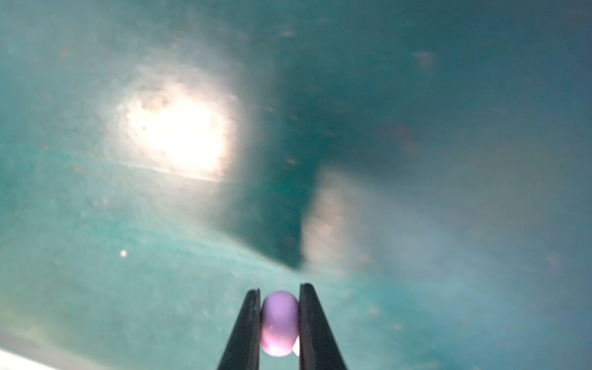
Query: Which one is more in the foreground, the spot at (89, 174) or the spot at (388, 301)?
Result: the spot at (89, 174)
Query: Would the spot at (228, 250) be more than 300 millimetres from the camera in this shot? Write 1 for yes and 0 for no.
Result: 0
Query: What distance is there between the spot at (291, 98) and the spot at (228, 250)?
Result: 66 millimetres
Query: What's the 3D distance the spot at (258, 136) to the spot at (171, 344)?
Result: 121 millimetres
Query: What distance separates the spot at (1, 299) from the camera?
Result: 120 millimetres
